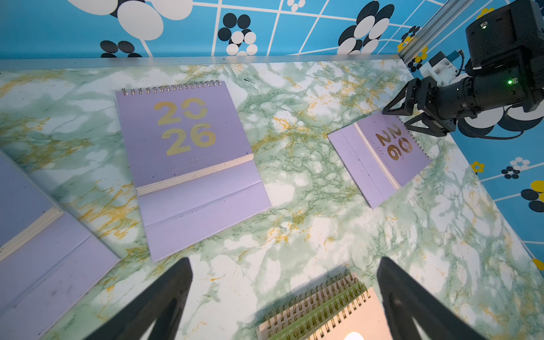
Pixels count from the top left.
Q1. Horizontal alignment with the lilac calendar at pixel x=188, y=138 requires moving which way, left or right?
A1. The lilac calendar at pixel x=188, y=138? left.

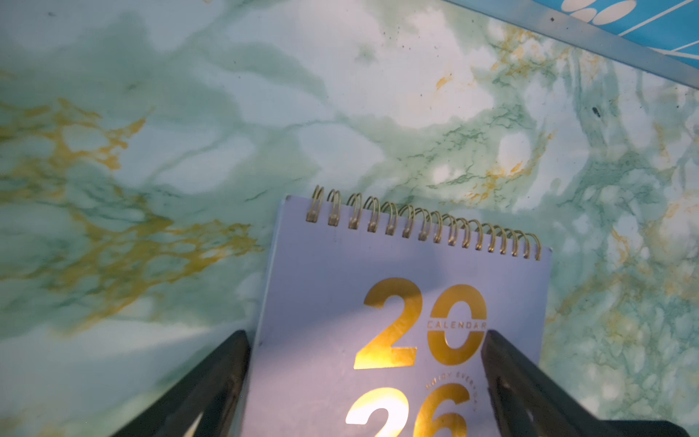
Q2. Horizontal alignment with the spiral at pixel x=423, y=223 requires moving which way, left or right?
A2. The spiral at pixel x=423, y=223? right.

